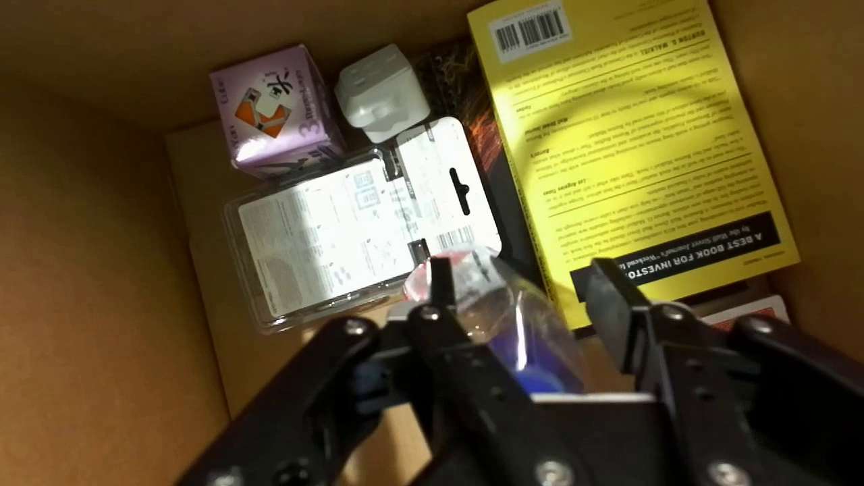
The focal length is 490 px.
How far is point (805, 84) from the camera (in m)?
0.244
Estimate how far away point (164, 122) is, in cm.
35.2
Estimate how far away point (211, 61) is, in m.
0.294
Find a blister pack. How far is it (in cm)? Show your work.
Location: (337, 229)
Edges: (239, 273), (479, 180)
Size in the image = sqrt((479 - 239)^2 + (273 - 180)^2) = 257 px
Physical size: about 17.6 cm
Distance from the camera = focal length * physical size / size in the image = 490 * 17.6 / 257 = 33.6 cm
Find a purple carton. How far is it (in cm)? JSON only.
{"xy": [277, 112], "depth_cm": 29.7}
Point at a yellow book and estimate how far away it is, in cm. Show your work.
Location: (634, 162)
Edges: (512, 175), (743, 101)
Size in the image = sqrt((743 - 512)^2 + (175 - 101)^2) = 243 px
Physical size: about 14.2 cm
Distance from the camera = focal length * physical size / size in the image = 490 * 14.2 / 243 = 28.6 cm
